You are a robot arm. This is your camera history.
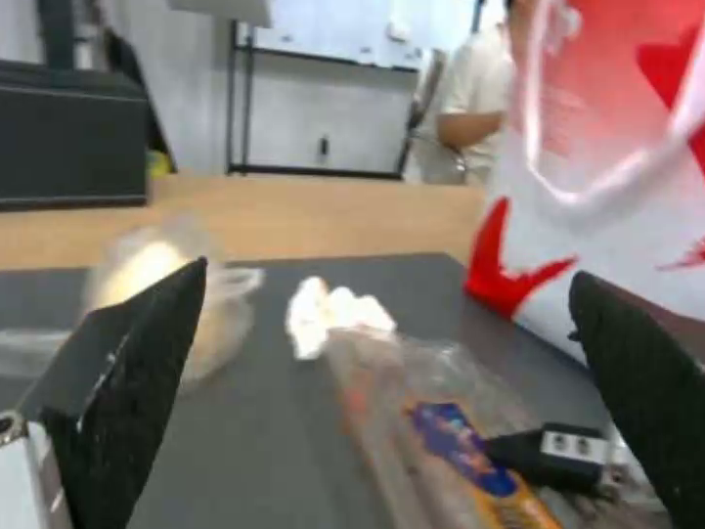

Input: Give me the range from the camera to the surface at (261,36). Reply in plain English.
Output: The camera depth at the surface at (261,36) is 8.6 ft.
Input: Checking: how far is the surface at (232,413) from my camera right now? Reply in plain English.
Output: The depth of the surface at (232,413) is 0.9 ft.
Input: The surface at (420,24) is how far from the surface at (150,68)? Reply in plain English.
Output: From the surface at (150,68) to the surface at (420,24) it is 5.4 ft.
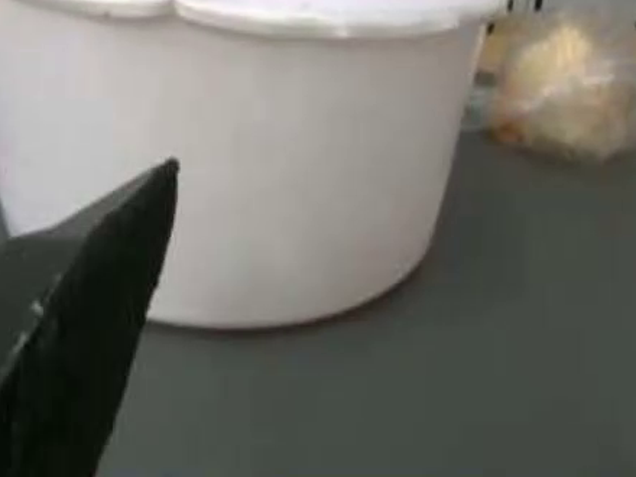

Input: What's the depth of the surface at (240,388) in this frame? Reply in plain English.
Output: Along the camera's viewing axis, the surface at (240,388) is 0.8 ft out.
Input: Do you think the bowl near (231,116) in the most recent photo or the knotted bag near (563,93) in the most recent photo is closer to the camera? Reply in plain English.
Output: Between the bowl near (231,116) in the most recent photo and the knotted bag near (563,93) in the most recent photo, the lens is nearest to the bowl.
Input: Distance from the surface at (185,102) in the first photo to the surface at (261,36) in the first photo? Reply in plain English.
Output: The estimated distance from the surface at (185,102) in the first photo to the surface at (261,36) in the first photo is 1.6 ft.
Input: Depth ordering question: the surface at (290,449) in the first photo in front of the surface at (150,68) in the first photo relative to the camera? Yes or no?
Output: yes
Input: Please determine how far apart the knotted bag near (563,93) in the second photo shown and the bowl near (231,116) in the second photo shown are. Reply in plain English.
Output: The knotted bag near (563,93) in the second photo shown and the bowl near (231,116) in the second photo shown sit about 0.8 ft from each other.
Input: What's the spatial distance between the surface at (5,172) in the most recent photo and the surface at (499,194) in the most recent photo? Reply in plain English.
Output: The surface at (5,172) in the most recent photo and the surface at (499,194) in the most recent photo sit about 0.8 ft from each other.
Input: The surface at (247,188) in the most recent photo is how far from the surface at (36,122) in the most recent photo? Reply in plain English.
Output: The distance of the surface at (36,122) in the most recent photo from the surface at (247,188) in the most recent photo is about 0.2 ft.
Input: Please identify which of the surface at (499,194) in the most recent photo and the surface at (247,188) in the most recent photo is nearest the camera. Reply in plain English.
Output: Comparing the surface at (499,194) in the most recent photo and the surface at (247,188) in the most recent photo, the smaller distance from the camera belongs to the surface at (247,188) in the most recent photo.
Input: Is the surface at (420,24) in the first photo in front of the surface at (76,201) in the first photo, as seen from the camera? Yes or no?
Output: no
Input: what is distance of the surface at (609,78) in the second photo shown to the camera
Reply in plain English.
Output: The distance between the camera and the surface at (609,78) in the second photo shown comes out to 1.3 ft.
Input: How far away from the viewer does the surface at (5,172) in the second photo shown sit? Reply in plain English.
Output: The depth of the surface at (5,172) in the second photo shown is 0.8 ft.
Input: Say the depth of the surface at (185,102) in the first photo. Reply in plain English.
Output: The surface at (185,102) in the first photo appears at a camera distance of 8.5 ft.
